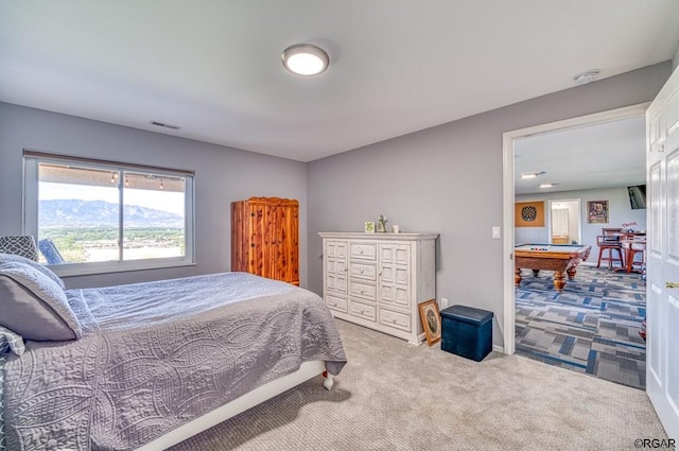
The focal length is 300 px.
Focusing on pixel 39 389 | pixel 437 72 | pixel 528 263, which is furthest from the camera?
pixel 528 263

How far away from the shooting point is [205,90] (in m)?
2.52

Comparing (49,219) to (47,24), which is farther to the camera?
(49,219)

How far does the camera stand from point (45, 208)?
302 centimetres

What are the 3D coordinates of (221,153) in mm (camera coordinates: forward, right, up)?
(4184, -1659, 1012)

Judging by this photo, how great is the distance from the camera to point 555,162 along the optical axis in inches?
210

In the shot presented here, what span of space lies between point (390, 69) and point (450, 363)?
8.35ft

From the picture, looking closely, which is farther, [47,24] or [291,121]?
[291,121]

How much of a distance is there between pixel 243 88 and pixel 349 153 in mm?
2271

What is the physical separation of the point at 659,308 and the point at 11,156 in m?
5.26

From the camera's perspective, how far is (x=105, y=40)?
1.83 meters

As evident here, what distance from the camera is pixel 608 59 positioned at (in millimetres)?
2102

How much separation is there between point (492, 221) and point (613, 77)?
144 centimetres

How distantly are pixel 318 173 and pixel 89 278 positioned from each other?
3.31 meters

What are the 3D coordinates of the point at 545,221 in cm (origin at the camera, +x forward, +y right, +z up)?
(984, 680, 14)

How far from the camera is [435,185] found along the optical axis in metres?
3.50

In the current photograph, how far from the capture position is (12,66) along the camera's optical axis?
2123mm

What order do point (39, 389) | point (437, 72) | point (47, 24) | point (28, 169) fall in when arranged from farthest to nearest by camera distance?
point (28, 169)
point (437, 72)
point (47, 24)
point (39, 389)

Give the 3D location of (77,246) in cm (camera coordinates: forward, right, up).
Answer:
(318, -279, -23)

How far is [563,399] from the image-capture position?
2133 millimetres

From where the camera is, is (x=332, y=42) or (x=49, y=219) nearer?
(x=332, y=42)

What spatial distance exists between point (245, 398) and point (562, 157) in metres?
5.74

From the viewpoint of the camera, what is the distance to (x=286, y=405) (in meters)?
2.10
